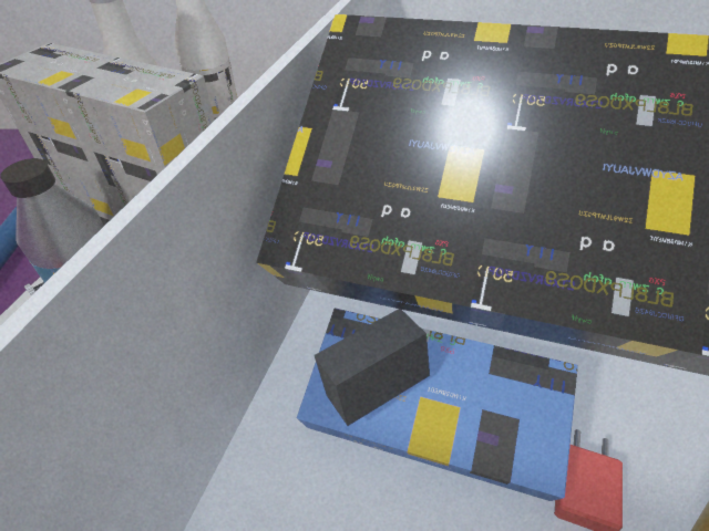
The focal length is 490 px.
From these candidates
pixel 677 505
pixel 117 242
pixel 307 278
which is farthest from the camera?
pixel 677 505

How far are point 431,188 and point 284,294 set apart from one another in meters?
0.176

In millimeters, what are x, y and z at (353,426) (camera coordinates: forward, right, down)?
(339, 0, 112)

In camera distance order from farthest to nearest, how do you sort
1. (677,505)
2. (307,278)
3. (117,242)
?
1. (677,505)
2. (307,278)
3. (117,242)

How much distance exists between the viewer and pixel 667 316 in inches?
9.81

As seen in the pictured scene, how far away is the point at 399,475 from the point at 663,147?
10.60 inches

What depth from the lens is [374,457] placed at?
1.182 feet

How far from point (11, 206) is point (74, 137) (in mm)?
296

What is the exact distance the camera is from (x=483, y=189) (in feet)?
0.948

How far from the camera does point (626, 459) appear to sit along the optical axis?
0.353m

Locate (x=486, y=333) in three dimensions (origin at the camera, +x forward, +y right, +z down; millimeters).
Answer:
(437, 118, 61)

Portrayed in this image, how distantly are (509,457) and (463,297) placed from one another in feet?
0.402

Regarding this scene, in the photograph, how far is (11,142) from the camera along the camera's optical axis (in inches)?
27.81

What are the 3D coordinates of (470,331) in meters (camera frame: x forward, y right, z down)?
(0.439, 0.104, 0.059)

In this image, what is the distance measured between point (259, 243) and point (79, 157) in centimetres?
17.8

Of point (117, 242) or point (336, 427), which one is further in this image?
point (336, 427)

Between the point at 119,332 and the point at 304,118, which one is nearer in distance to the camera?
the point at 119,332

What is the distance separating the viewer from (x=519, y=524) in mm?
325

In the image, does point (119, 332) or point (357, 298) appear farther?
point (357, 298)

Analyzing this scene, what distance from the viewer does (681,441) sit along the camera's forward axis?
361 mm

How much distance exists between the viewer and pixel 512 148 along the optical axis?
29.3 cm

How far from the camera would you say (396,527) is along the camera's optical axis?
326 millimetres

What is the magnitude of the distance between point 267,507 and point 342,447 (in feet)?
0.217
